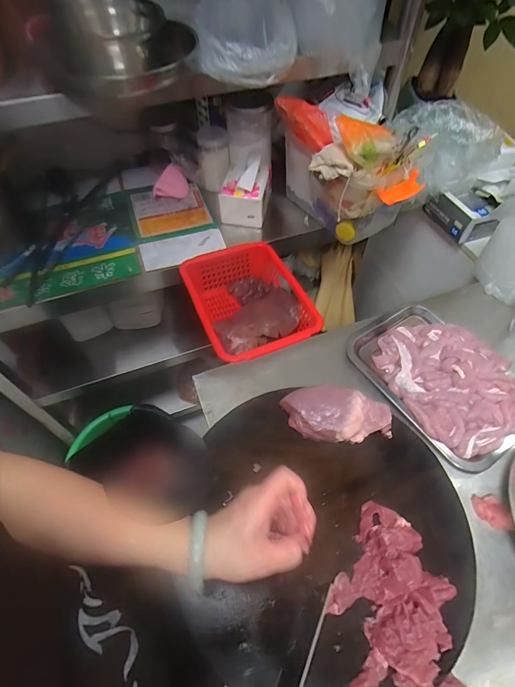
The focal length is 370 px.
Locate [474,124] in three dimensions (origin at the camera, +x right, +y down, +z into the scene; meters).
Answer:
(0.405, -0.408, 0.694)

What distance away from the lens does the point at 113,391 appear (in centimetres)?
114.0

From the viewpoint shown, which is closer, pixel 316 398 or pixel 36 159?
pixel 316 398

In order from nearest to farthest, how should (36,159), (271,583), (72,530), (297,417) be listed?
(72,530) < (271,583) < (297,417) < (36,159)

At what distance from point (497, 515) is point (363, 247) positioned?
2.191 feet

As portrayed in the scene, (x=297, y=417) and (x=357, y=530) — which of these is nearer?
(x=357, y=530)

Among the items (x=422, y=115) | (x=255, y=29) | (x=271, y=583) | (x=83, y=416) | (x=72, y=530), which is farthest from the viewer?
(x=83, y=416)

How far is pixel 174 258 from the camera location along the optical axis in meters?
0.72

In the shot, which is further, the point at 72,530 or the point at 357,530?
the point at 357,530

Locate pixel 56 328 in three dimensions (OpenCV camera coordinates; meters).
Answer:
(-0.516, -0.038, 0.956)

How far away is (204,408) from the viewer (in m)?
0.54

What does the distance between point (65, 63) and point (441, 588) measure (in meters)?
0.74

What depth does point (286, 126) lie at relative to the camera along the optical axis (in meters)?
0.67

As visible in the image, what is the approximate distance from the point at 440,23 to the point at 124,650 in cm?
100.1

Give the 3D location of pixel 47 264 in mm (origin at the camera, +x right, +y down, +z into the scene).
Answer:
(-410, -154, 726)

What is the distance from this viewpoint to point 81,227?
0.77 meters

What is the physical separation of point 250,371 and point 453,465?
305mm

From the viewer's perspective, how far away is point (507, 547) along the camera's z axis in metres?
0.44

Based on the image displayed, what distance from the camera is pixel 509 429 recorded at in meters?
0.49

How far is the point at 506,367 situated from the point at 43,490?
23.78 inches

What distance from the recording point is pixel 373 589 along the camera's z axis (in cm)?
37.7

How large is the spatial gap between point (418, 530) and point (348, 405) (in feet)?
0.50

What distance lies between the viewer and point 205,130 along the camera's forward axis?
0.78 meters
